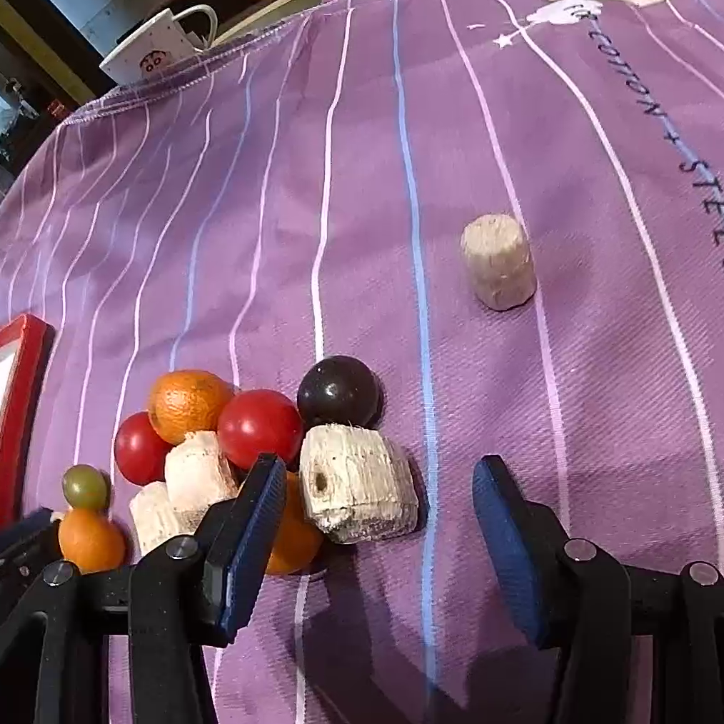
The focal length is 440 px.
longest extent of the beige round chunk seen at (497, 254) - 32 millimeters.
Euclidean the beige round chunk seen at (497, 254)–the orange fruit seen at (188, 399) - 120 millimeters.
depth reading for the orange fruit seen at (188, 399) - 152 millimeters.
lens-to-beige round chunk seen at (497, 254) distance - 130 millimeters.
